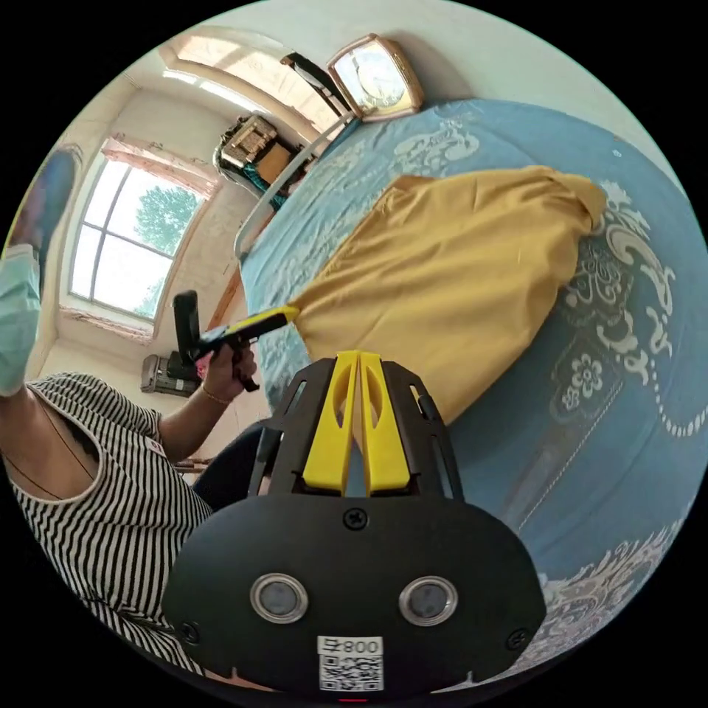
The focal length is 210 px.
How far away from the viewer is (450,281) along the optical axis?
0.23 meters

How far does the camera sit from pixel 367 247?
0.34m

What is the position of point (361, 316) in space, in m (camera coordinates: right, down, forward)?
(0.006, -0.065, 0.299)

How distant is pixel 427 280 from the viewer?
24.7 cm

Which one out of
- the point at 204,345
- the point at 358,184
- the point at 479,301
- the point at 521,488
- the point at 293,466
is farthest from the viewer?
the point at 358,184

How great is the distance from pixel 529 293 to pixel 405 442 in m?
0.20

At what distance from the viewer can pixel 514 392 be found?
0.544 ft

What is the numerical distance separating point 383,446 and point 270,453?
1.61 inches

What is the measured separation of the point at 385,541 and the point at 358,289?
312mm

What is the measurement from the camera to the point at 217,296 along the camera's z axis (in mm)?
2952

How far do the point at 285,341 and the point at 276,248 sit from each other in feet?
1.52

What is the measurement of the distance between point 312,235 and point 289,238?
16.5cm

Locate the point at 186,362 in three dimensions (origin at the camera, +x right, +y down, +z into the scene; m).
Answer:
(-0.300, 0.002, 0.289)

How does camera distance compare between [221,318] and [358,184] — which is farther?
[221,318]

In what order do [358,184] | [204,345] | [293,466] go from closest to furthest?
1. [293,466]
2. [204,345]
3. [358,184]

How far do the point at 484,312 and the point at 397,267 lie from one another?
146 mm

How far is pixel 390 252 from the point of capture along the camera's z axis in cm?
30.8

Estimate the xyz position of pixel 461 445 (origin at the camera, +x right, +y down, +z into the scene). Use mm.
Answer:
(106, 87, 187)

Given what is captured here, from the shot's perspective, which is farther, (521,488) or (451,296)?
(451,296)

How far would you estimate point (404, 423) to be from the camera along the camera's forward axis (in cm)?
7.7

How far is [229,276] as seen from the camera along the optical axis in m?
2.85

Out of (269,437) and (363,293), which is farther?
(363,293)

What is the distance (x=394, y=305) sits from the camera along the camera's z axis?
0.885 ft
